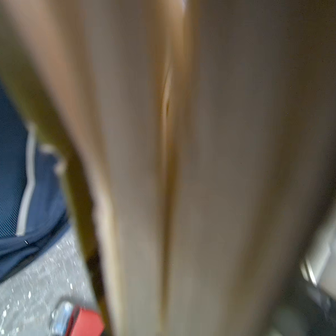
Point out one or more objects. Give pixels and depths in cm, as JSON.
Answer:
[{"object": "red case", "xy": [87, 323], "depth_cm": 35.3}]

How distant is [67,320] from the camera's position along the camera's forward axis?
33.9 cm

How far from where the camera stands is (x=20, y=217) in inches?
9.55

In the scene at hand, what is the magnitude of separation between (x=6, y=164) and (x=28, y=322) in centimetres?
23.5

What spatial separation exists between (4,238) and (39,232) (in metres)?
0.046

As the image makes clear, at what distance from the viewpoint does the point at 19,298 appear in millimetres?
279

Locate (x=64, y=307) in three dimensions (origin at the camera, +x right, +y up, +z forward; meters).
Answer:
(-0.193, -0.243, 0.343)

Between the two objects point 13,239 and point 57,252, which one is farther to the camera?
point 57,252

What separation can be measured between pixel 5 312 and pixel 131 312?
326 millimetres

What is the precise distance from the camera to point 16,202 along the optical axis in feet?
0.790

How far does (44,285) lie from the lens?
1.044ft

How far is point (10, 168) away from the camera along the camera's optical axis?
0.242 m

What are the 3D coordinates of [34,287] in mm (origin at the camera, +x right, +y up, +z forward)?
(-223, -187, 303)

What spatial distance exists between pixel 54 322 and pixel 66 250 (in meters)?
0.110

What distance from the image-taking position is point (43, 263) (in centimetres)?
32.4

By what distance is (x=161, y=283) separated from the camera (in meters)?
0.069
